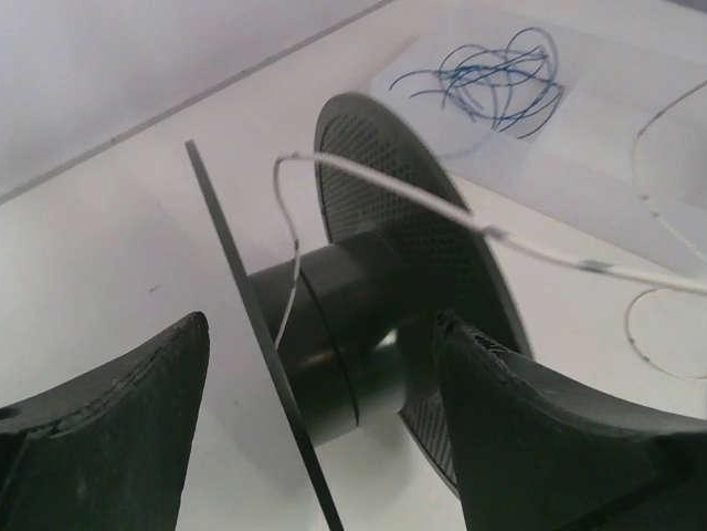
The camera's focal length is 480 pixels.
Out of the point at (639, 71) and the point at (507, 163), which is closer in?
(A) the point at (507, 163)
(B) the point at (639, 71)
A
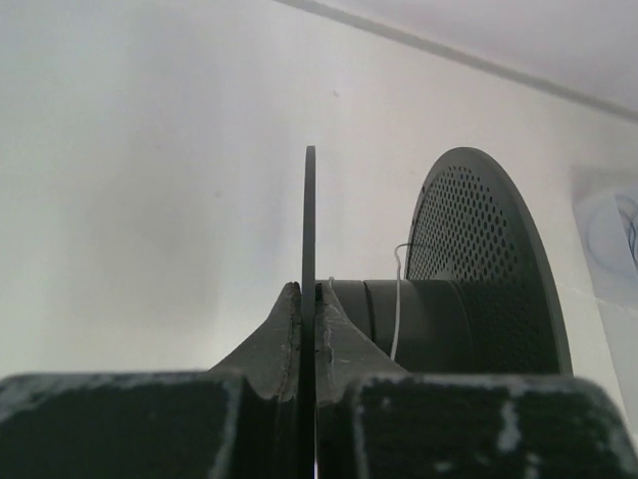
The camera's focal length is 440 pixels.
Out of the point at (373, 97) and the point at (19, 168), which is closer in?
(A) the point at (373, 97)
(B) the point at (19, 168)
B
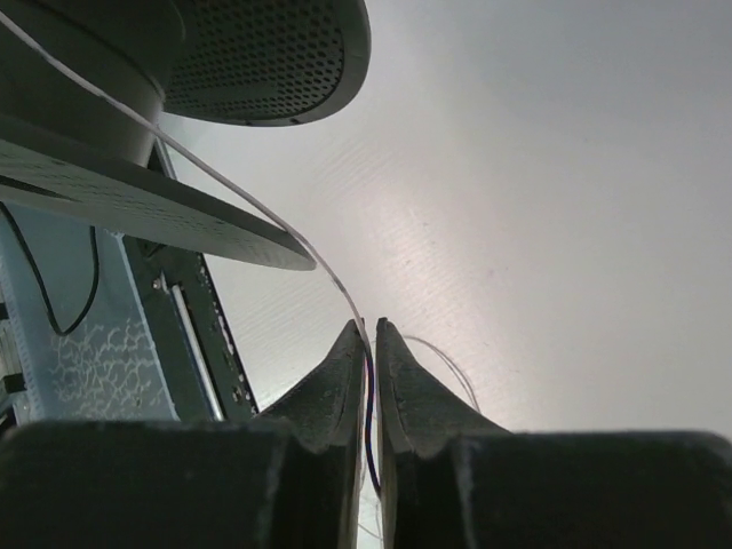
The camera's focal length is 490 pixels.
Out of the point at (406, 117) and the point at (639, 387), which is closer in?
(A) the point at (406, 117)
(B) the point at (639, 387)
B
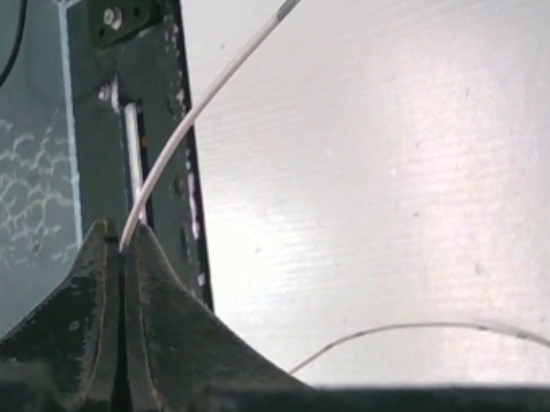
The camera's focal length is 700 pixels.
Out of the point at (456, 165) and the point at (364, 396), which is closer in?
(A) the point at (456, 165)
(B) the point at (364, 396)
B
